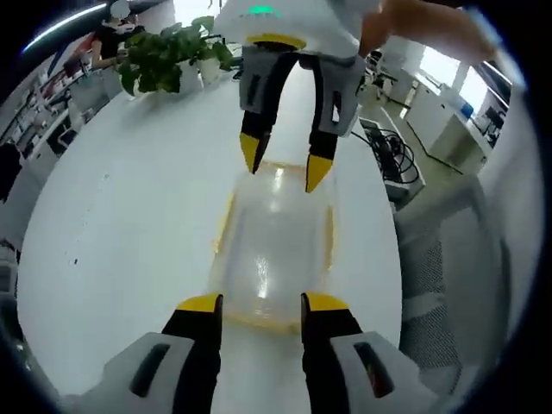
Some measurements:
Q: At what distance from the camera does the white table at pixel (129, 216) appear? Report lengths in centimeters. Number only.
A: 25.6
Q: How much farther away does point (253, 311) sit than point (249, 108)? Report lengths in centimeters. Number only.
A: 6.3
Q: How far back from the lens is point (166, 197)? Report lengths in centimeters. Number only.
A: 27.7
